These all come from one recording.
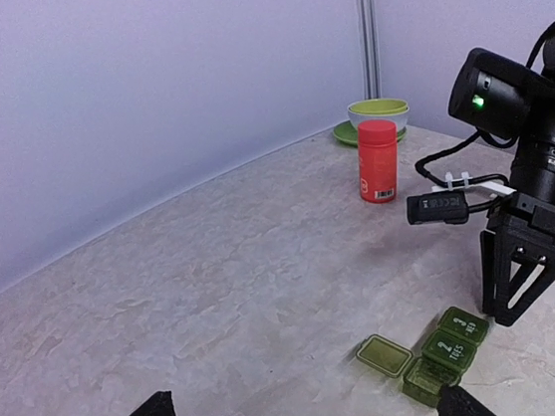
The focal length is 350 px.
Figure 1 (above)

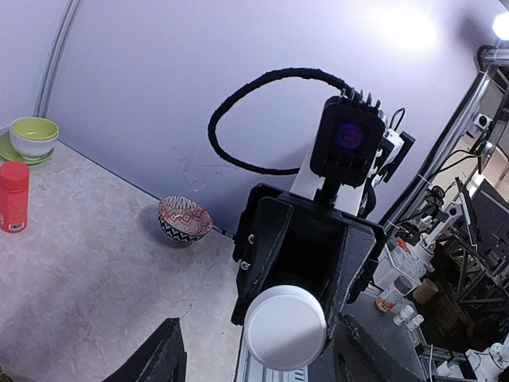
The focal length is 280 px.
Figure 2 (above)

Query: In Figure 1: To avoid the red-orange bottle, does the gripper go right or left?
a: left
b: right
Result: a
